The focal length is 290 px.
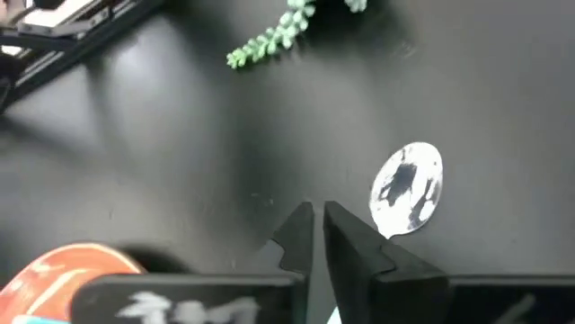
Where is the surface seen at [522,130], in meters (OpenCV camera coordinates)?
(0.142, -0.020, 0.173)

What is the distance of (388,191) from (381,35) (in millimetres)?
129

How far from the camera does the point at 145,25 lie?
0.36 m

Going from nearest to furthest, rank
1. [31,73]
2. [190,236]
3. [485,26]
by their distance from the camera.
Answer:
[485,26] → [190,236] → [31,73]

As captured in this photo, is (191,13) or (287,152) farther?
(191,13)

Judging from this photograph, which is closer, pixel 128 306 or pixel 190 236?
pixel 128 306

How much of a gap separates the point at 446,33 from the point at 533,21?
51 mm

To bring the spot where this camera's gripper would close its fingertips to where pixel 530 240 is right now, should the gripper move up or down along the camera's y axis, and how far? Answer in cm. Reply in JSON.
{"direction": "down", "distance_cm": 2.4}

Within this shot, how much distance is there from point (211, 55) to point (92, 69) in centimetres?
20.1

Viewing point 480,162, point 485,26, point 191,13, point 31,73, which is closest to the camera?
point 480,162

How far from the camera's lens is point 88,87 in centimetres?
37.2

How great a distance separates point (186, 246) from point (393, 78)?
215mm

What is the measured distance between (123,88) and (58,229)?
0.17 m

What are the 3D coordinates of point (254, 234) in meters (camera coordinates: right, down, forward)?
(-0.027, 0.055, 0.221)

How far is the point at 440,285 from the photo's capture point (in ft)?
0.12

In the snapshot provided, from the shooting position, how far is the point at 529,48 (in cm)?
18.5

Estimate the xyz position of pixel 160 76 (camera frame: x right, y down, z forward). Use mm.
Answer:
(-146, -99, 323)

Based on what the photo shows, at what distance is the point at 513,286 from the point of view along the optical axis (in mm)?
33

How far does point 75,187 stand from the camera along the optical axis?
321 millimetres

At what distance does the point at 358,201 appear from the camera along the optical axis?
0.650 ft

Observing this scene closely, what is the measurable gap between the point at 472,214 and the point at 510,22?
0.14 metres

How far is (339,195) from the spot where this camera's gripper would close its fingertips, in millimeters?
99

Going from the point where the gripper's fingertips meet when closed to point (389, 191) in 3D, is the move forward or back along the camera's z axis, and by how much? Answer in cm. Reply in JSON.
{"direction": "forward", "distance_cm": 7.8}

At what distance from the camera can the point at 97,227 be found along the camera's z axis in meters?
0.29

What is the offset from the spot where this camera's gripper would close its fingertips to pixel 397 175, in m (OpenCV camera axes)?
(0.061, -0.011, 0.079)

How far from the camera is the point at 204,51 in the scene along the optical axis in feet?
1.00
